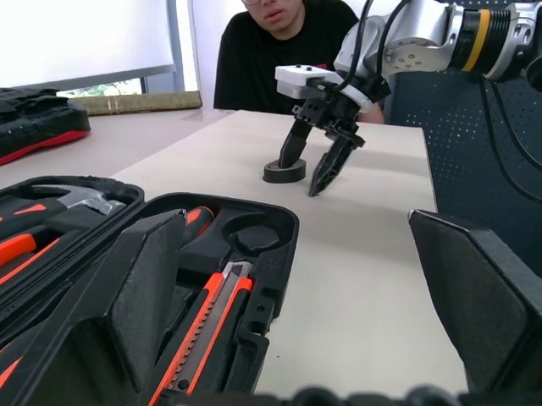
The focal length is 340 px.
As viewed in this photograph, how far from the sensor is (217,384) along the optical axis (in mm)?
155

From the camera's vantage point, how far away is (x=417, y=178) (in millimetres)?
412

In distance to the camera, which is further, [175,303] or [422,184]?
[422,184]

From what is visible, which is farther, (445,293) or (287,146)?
(287,146)

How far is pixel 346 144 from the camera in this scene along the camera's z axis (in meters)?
0.348

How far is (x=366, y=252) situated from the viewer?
0.273m

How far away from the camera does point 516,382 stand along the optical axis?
62 millimetres

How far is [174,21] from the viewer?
1.220m

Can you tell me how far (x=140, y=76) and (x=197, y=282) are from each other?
3.561 feet

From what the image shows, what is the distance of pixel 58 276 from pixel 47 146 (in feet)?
1.219

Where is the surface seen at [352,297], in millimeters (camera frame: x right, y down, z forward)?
(57, 62, 228)

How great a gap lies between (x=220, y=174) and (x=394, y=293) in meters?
0.256

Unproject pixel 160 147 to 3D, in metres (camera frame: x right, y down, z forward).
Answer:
(-0.165, -0.091, 0.504)

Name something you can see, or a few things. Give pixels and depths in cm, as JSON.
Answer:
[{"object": "small dark tape roll", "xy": [284, 172], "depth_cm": 39.3}]

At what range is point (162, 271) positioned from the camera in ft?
0.267

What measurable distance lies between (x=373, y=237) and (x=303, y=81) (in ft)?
0.541

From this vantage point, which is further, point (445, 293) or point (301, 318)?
point (301, 318)

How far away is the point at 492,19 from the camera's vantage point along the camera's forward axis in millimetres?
287
